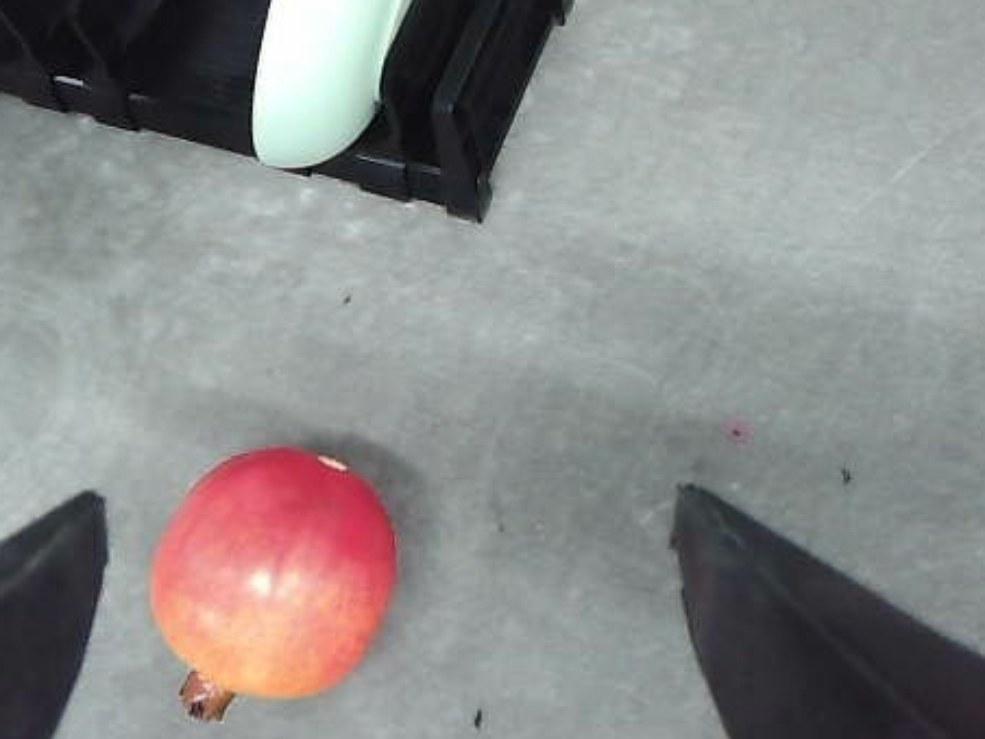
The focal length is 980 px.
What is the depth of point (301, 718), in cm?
34.5
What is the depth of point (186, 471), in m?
0.393
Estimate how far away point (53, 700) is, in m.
0.107
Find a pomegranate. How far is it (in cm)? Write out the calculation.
Pixel: (271, 583)
Opposite edges: (151, 607), (393, 543)
Apparent span = √((393 - 151)² + (607 - 543)²) = 250 px
Real span ≈ 7.9 cm
Distance = focal length · real span / apparent span = 980 · 7.9 / 250 = 31.0 cm
